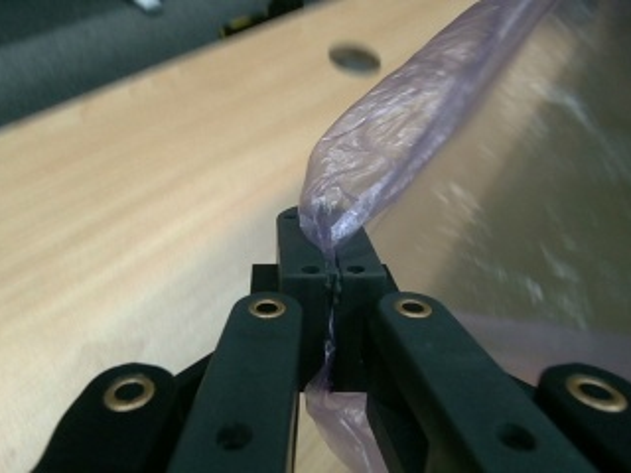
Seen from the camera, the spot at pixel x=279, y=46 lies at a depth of 0.384 metres.
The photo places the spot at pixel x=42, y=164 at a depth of 0.255 metres.
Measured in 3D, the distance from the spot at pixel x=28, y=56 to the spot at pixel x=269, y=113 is 1.349 metres.
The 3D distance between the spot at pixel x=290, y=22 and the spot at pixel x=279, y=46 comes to 0.047 metres.
